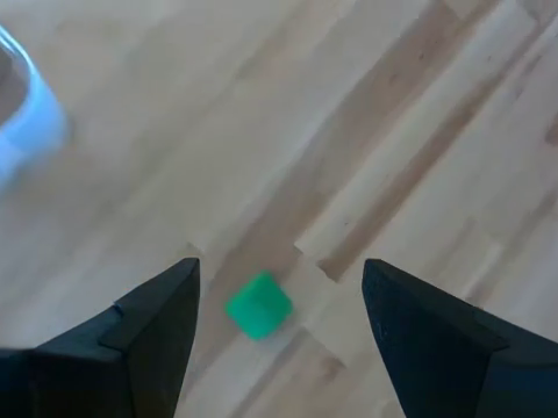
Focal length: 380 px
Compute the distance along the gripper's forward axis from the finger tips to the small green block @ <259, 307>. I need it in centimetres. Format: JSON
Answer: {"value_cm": 11.9}
